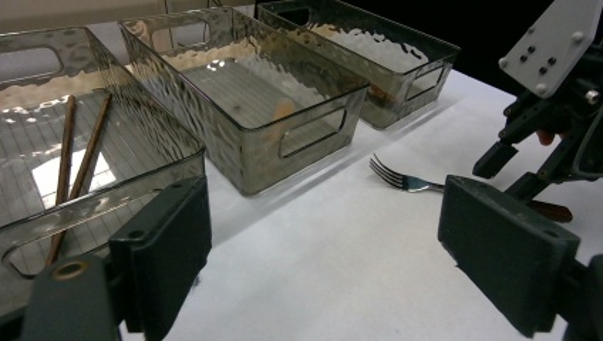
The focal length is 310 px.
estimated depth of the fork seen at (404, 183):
313 mm
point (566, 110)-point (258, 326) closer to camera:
point (258, 326)
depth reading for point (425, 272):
245 mm
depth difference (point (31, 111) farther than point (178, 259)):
259 mm
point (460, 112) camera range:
441 mm
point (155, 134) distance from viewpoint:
285 mm
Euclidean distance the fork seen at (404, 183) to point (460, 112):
202 mm
